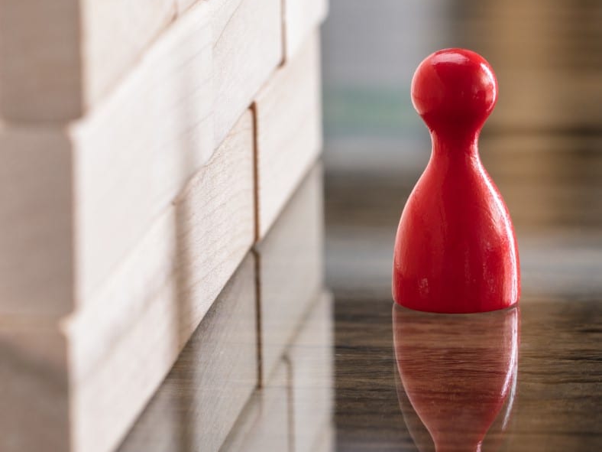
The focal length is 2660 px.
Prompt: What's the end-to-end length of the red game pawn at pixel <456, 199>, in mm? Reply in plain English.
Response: Around 34 millimetres long.

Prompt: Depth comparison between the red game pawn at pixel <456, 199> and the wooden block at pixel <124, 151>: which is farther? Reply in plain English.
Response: The red game pawn is farther.

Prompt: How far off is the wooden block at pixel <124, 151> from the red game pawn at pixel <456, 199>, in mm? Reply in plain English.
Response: Close to 70 millimetres.

